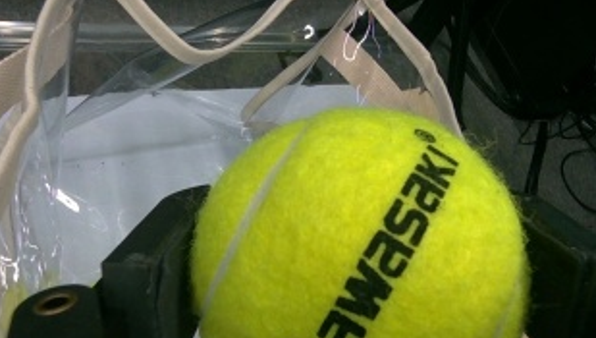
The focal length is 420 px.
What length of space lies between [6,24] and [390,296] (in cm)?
145.1

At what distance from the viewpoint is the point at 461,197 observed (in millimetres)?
67

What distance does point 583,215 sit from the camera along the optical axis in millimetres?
1370

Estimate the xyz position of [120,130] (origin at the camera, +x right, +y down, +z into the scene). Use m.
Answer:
(-0.154, -0.033, 0.371)

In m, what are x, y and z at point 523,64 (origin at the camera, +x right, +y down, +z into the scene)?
(0.776, -0.358, 1.424)

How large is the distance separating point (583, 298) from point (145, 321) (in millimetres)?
72

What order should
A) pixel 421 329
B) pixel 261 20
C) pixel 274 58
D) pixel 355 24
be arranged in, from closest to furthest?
pixel 421 329, pixel 261 20, pixel 355 24, pixel 274 58

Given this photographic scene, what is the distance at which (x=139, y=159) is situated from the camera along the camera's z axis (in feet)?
1.219

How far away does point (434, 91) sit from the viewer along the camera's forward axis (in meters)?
0.255

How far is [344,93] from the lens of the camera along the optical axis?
1.533 ft

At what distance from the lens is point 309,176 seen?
2.67 inches

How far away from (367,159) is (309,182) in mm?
10

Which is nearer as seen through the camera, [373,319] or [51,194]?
[373,319]

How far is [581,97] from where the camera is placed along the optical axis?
4.907 ft

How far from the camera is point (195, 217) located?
0.084 m

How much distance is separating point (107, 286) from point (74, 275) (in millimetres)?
286

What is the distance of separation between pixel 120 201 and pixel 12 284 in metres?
0.094

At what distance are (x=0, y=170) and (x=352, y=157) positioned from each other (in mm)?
121

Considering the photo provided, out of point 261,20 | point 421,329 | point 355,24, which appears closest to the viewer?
point 421,329

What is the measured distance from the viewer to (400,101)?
1.006ft

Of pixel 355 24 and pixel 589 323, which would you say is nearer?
pixel 589 323

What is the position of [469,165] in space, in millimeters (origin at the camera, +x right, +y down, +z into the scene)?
(30, -1, 72)

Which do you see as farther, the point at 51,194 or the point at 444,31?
the point at 444,31
